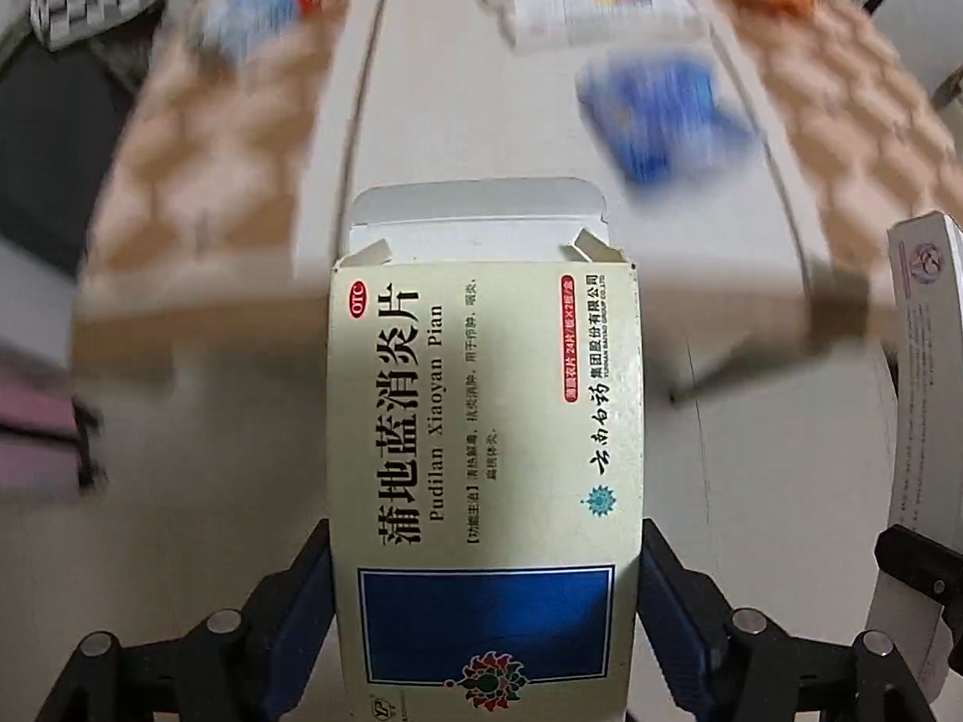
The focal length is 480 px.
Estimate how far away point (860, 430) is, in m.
0.920
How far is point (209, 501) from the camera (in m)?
0.869
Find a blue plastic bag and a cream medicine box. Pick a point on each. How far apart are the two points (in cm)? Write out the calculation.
Blue plastic bag: pixel (656, 114), depth ≈ 21.6 cm
Cream medicine box: pixel (487, 430), depth ≈ 10.3 cm
Gap in the image plane ≈ 18.7 cm
Depth gap = 21.6 - 10.3 = 11.3 cm
Distance = √(gap in the image plane² + depth gap²) = √(18.7² + 11.3²) = 21.8 cm
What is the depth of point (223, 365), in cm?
92.7
